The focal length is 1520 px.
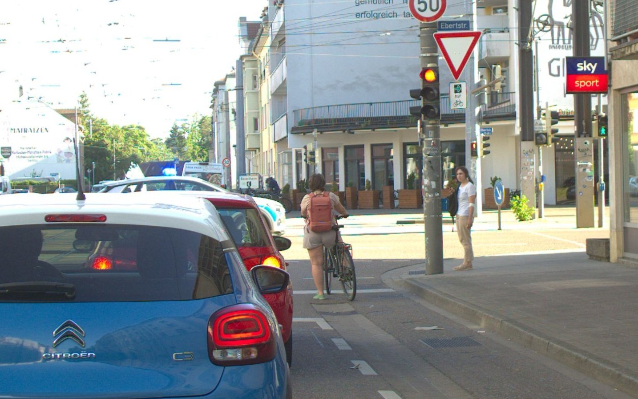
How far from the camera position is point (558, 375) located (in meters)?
12.0

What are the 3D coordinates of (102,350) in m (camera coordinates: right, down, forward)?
(-0.79, 0.55, 5.59)

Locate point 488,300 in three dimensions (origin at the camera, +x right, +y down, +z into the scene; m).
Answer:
(1.98, 1.17, 17.86)

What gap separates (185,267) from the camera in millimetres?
5805

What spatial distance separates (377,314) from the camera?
722 inches

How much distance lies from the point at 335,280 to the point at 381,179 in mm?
47712

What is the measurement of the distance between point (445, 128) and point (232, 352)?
6375cm

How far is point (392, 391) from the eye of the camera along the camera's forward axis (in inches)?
447

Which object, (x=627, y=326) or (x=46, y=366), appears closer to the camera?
(x=46, y=366)

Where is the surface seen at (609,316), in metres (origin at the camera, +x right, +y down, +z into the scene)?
(2.89, 1.16, 15.25)

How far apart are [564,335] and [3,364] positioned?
898 centimetres

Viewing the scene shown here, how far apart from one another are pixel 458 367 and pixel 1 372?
7624mm

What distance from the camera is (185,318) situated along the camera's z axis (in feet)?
18.7

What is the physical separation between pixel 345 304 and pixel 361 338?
14.0ft

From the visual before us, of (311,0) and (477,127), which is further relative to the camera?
(311,0)

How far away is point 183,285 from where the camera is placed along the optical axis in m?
5.67

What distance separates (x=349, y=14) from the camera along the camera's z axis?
73973 mm

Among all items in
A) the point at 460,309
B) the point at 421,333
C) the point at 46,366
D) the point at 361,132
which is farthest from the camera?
the point at 361,132

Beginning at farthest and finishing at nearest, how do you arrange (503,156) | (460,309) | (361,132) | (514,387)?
1. (361,132)
2. (503,156)
3. (460,309)
4. (514,387)

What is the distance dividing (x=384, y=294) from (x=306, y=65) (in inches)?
2116

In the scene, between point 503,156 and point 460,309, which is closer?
point 460,309

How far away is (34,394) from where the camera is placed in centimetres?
555

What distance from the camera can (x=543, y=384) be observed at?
11439 mm
